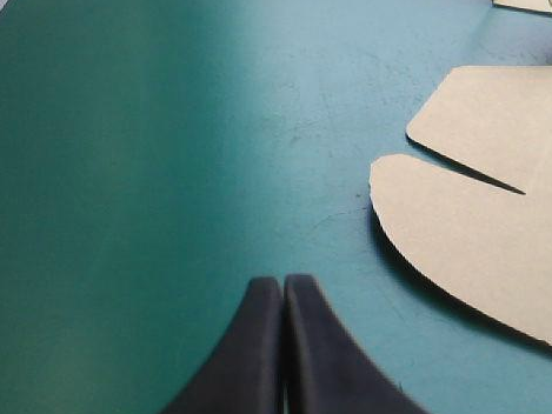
the surface at [506, 381] or the surface at [514, 189] in front = the surface at [506, 381]
the surface at [532, 341] z-depth = 12.1 in
viewer distance to the surface at [339, 266] = 13.9 in
the surface at [92, 128] or the surface at [392, 361] in front = the surface at [392, 361]
